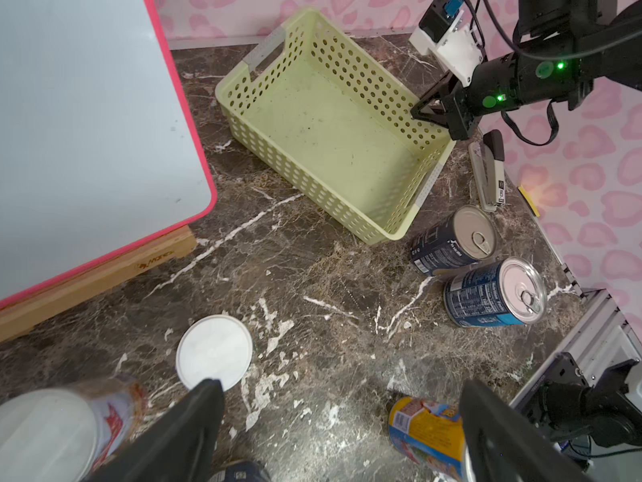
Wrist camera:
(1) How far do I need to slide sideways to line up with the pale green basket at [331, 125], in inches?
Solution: left: 0.7
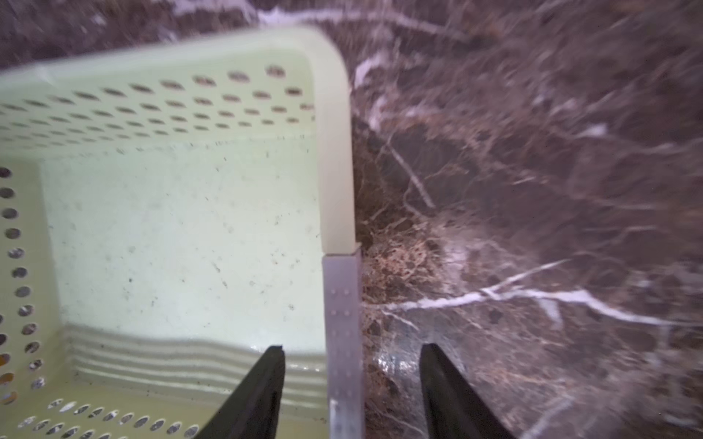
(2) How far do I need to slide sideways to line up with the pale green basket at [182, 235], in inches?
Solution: left: 5.0
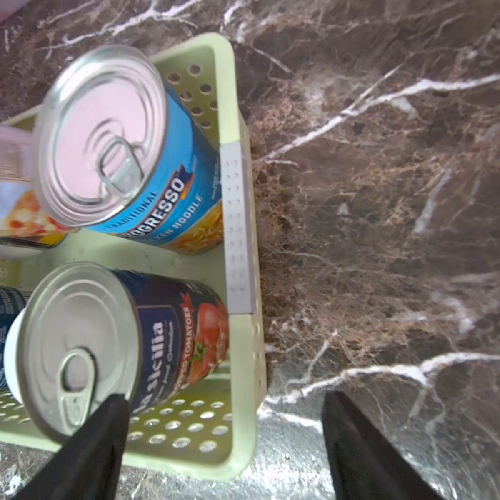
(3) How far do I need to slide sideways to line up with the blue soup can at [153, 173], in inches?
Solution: left: 1.2
